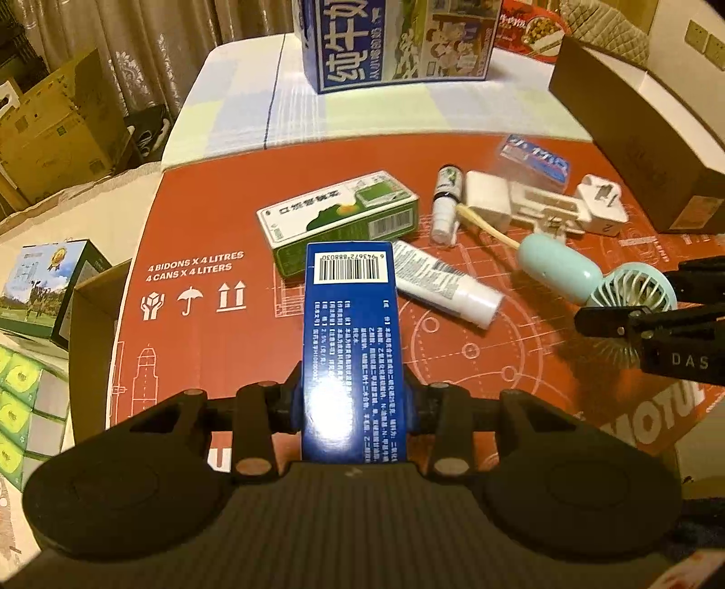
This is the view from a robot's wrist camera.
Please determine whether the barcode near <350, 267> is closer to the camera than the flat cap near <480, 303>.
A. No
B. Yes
B
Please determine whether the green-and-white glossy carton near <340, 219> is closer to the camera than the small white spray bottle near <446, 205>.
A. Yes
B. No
A
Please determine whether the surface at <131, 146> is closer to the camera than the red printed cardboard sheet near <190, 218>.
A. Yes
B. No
B
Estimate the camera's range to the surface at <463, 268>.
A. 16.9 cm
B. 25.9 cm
B
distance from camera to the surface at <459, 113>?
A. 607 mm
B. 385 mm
B
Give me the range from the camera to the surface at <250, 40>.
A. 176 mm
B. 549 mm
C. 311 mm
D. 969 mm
B
